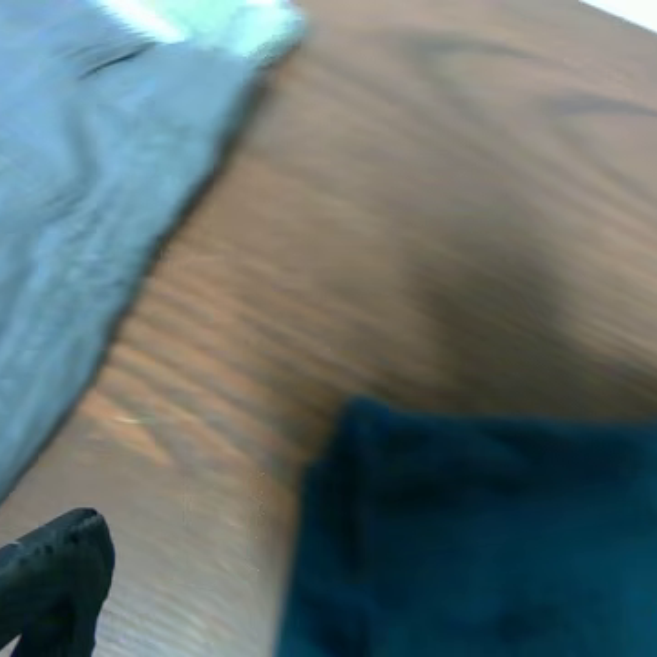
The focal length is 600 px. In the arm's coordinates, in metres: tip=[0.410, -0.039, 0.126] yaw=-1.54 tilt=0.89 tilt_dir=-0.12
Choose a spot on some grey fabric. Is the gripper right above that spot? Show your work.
Grey fabric: pixel (17, 130)
Going straight down, the gripper lands at: (322, 568)
Error right in the picture ≈ -0.123 m
Error up in the picture ≈ 0.143 m
Picture right, in the arm's axes = (cos(yaw), sin(yaw)) = (cos(-1.54), sin(-1.54)) = (0.031, -1.000)
Picture up, in the arm's axes = (-sin(yaw), cos(yaw)) = (1.000, 0.031)
Move = error right × picture right + error up × picture up = -0.123 × (0.031, -1.000) + 0.143 × (1.000, 0.031) = (0.139, 0.127) m
New position = tip + move = (0.410, -0.039) + (0.139, 0.127) = (0.549, 0.088) m
Distance to move = √(0.139² + 0.127²) = 0.188 m
Lined up (within 0.02 m)? 0.188 ≥ 0.02, so no
